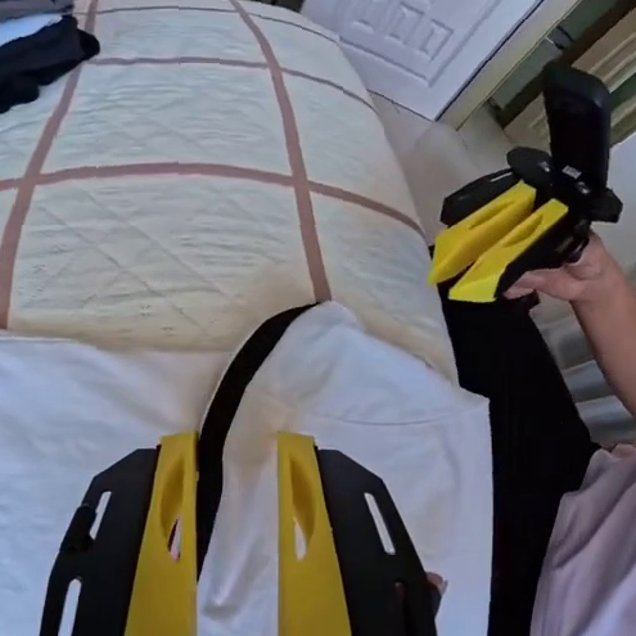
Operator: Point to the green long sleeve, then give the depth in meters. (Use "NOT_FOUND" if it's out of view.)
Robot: NOT_FOUND
